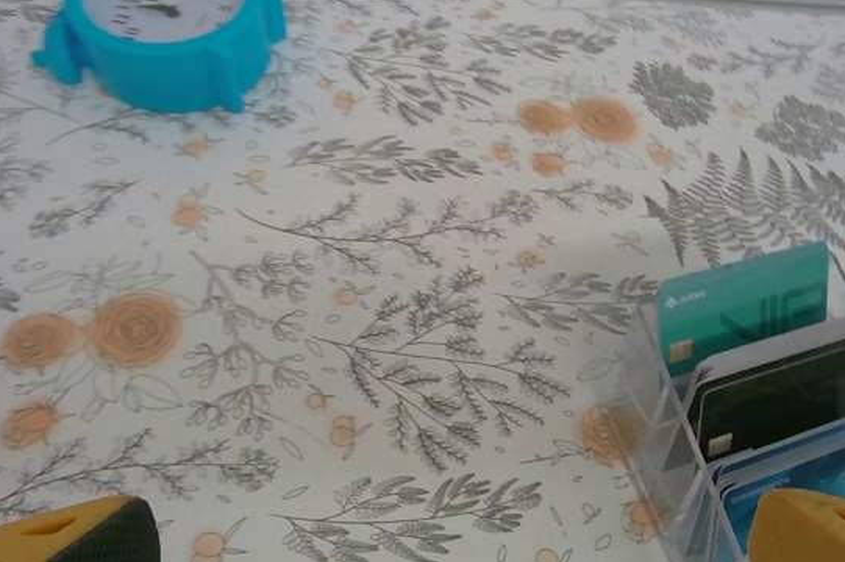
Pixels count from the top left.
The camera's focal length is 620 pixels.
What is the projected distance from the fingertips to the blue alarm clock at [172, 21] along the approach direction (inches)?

Roughly 12.1 inches.

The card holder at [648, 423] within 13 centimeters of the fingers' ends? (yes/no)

No

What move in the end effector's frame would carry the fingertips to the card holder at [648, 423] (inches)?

In the end effector's own frame, reaching the card holder at [648, 423] takes a move of 3.3 inches right, 3.3 inches down and 5.3 inches forward.

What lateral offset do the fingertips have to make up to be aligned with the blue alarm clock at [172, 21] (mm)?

156 millimeters left to line up with the blue alarm clock at [172, 21].

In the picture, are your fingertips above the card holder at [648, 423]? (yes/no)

No.

